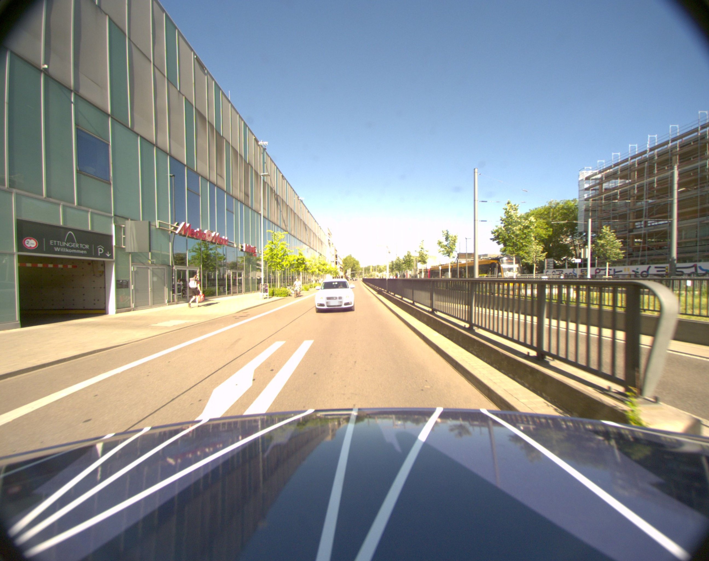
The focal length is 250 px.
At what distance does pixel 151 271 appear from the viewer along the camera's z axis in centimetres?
1377

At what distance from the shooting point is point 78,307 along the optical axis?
12.1 m

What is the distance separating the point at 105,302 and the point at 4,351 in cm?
596

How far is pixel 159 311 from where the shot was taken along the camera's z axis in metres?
13.4

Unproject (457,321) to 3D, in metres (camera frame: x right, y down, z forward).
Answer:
(2.26, 0.85, 5.53)

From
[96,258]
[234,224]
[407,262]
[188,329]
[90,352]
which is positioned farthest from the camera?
[407,262]

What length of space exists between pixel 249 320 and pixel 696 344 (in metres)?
13.8

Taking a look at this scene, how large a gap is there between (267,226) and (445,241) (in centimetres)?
2133

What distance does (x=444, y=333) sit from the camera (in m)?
5.74

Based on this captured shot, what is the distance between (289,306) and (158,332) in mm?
8111

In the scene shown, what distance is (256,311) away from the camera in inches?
581

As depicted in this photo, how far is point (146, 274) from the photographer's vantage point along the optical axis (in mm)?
13422

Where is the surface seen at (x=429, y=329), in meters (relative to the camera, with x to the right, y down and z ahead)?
(2.03, 1.28, 6.93)

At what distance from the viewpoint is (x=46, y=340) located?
7.51 m

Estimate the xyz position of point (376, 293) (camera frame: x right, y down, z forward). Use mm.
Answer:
(2013, 973, 23985)

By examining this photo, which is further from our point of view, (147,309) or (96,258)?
(147,309)

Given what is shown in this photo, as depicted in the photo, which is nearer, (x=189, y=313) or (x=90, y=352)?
(x=90, y=352)

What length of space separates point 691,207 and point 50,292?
7180cm

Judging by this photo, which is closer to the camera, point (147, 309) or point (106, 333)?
point (106, 333)

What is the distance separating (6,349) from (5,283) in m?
3.13

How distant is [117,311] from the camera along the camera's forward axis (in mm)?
11766

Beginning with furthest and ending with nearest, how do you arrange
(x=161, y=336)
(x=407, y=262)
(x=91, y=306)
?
(x=407, y=262), (x=91, y=306), (x=161, y=336)

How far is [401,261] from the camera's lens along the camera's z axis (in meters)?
53.8
